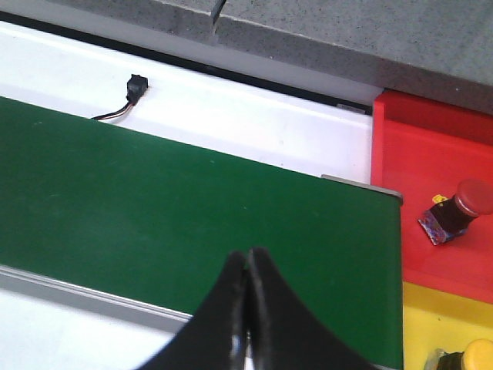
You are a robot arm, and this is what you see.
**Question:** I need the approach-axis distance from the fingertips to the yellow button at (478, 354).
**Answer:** Approximately 4.5 inches.

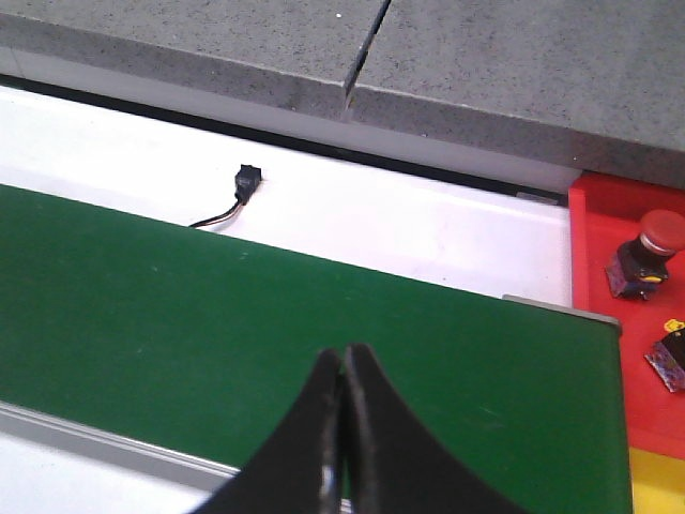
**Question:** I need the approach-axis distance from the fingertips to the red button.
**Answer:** Approximately 10.9 inches.

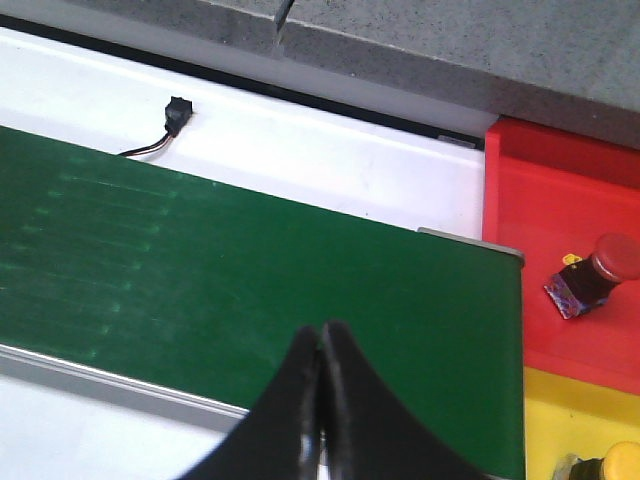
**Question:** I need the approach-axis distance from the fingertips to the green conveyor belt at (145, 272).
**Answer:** Approximately 7.0 inches.

